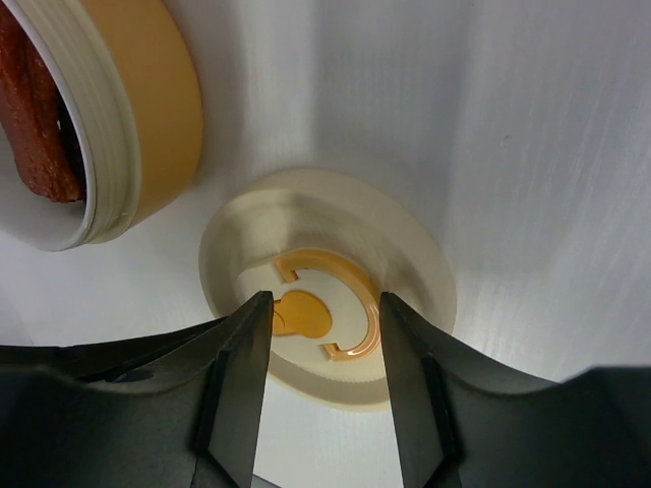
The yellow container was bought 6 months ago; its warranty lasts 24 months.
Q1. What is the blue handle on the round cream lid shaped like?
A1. The handle is orange, not blue; it's curved.

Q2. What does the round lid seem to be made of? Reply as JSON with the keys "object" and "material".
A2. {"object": "round lid", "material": "plastic"}

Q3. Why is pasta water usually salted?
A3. To season the pasta as it cooks.

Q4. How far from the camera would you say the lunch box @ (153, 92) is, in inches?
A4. 5.2

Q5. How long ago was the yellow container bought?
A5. 6 months ago

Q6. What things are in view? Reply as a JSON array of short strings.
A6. ["round cream lid with an orange handle", "yellow and white round container", "reddish-brown item inside the container", "black gripper fingers", "white table surface"]

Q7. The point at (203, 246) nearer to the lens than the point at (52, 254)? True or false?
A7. True.

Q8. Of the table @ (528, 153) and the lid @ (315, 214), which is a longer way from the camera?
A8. lid

